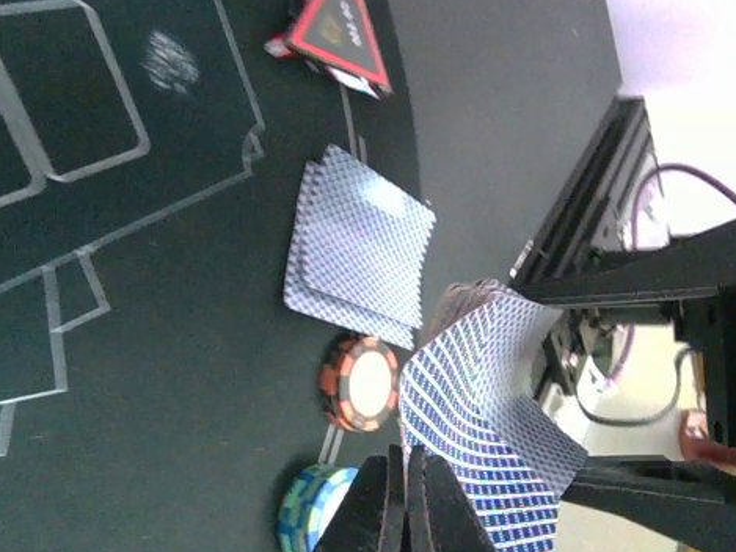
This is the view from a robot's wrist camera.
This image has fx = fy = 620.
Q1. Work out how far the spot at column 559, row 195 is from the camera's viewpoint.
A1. About 49.4 cm.

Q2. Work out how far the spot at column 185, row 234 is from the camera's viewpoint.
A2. About 20.8 cm.

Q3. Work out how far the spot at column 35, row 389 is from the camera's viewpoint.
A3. About 16.9 cm.

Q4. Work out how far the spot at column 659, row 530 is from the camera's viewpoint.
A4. About 16.3 cm.

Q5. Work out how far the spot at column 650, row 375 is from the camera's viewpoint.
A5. About 66.7 cm.

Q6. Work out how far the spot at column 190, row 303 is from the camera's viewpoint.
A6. About 20.8 cm.

